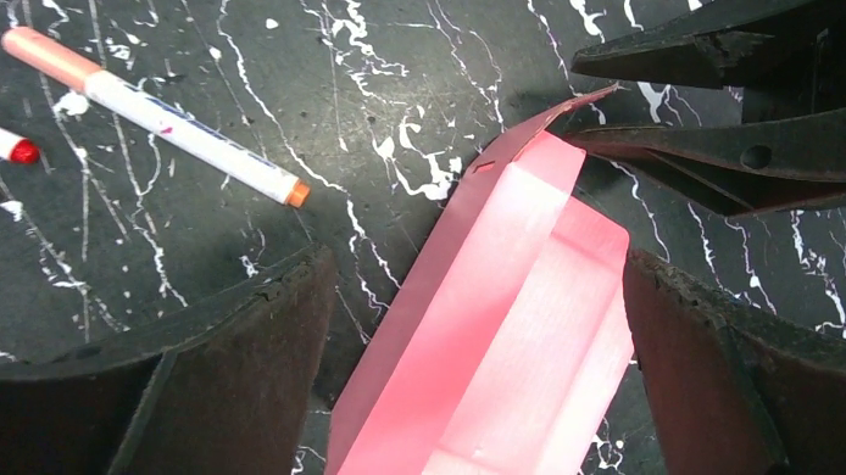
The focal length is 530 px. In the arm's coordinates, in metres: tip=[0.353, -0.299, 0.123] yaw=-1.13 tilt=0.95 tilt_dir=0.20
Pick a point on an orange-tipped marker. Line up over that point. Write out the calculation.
Orange-tipped marker: at (29, 45)
Where the gripper would land: (453, 244)
Error right in the picture ≈ -0.147 m
Error up in the picture ≈ 0.073 m
Picture right, in the arm's axes = (cos(yaw), sin(yaw)) = (cos(-1.13), sin(-1.13)) = (0.427, -0.904)
Picture up, in the arm's axes = (-sin(yaw), cos(yaw)) = (0.904, 0.427)
Move = error right · picture right + error up · picture up = -0.147 · (0.427, -0.904) + 0.073 · (0.904, 0.427) = (0.003, 0.164) m
New position = tip + move = (0.353, -0.299) + (0.003, 0.164) = (0.356, -0.135) m
Distance to move = √(0.003² + 0.164²) = 0.164 m
Lined up before the move (within 0.02 m)? 0.164 ≥ 0.02, so no
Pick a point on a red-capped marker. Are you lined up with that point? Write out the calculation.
Red-capped marker: at (5, 145)
Where the gripper would land: (453, 244)
Error right in the picture ≈ -0.154 m
Error up in the picture ≈ 0.035 m
Picture right, in the arm's axes = (cos(yaw), sin(yaw)) = (cos(-1.13), sin(-1.13)) = (0.427, -0.904)
Picture up, in the arm's axes = (-sin(yaw), cos(yaw)) = (0.904, 0.427)
Move = error right · picture right + error up · picture up = -0.154 · (0.427, -0.904) + 0.035 · (0.904, 0.427) = (-0.034, 0.154) m
New position = tip + move = (0.353, -0.299) + (-0.034, 0.154) = (0.319, -0.145) m
Distance to move = √((-0.034)² + 0.154²) = 0.158 m
Lined up (within 0.02 m)? 0.158 ≥ 0.02, so no
